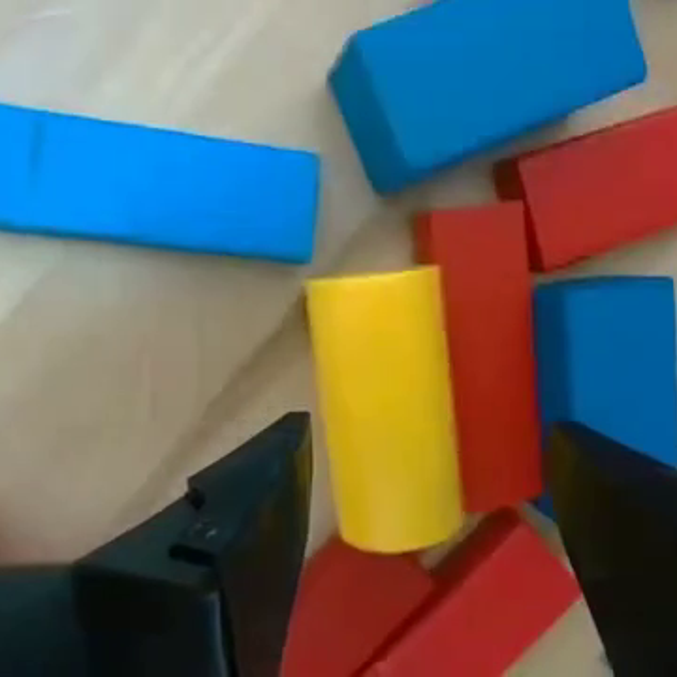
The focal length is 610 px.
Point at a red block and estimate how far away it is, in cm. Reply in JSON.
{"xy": [489, 339], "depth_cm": 14.5}
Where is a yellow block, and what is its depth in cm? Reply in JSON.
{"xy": [382, 403], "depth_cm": 12.8}
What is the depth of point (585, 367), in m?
0.138
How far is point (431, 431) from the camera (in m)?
0.131
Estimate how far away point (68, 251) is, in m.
0.134
